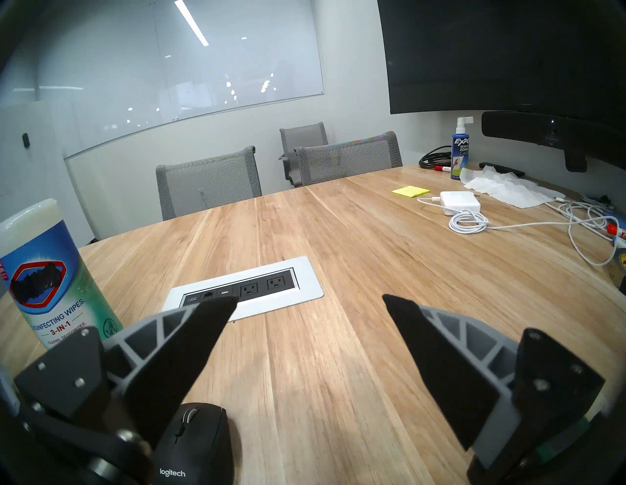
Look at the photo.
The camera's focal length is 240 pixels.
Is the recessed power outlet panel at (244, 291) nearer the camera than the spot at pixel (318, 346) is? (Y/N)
N
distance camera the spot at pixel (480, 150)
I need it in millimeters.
Approximately 824 mm.
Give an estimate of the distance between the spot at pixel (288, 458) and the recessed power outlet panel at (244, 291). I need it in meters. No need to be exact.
approx 0.24 m
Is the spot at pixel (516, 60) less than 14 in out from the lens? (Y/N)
N
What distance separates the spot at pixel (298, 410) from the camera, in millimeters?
Maybe 194 mm.
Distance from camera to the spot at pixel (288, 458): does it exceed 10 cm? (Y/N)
Y
